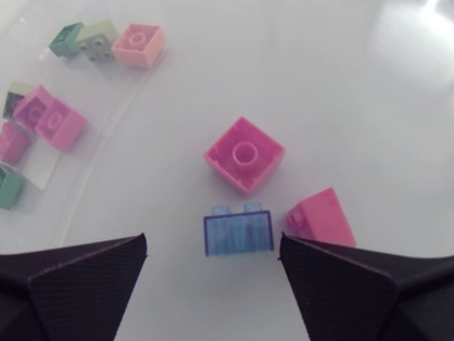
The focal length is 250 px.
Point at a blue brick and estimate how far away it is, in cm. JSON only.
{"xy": [239, 232], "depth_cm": 11.1}
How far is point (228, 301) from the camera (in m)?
0.129
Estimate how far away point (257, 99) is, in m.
0.159
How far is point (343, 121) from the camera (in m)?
0.146
